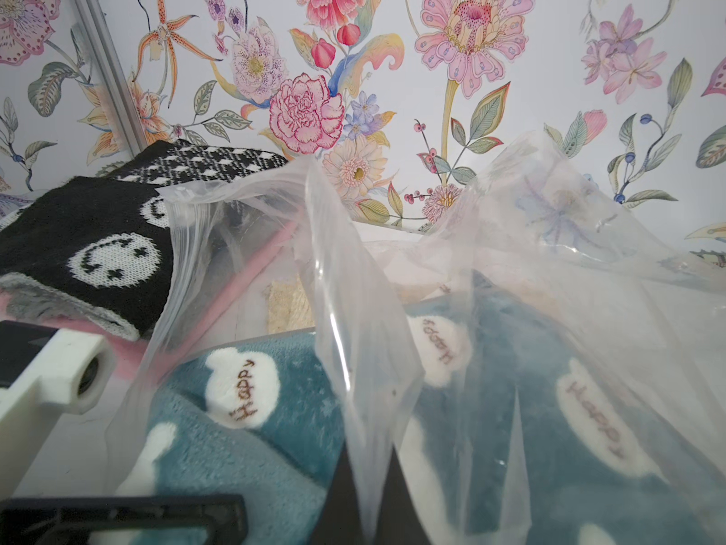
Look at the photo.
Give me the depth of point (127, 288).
25.6 centimetres
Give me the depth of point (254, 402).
18.3 centimetres
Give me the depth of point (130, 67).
63.2 centimetres
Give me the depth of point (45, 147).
58.8 centimetres
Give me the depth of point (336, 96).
52.4 centimetres
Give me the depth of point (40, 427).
14.2 centimetres
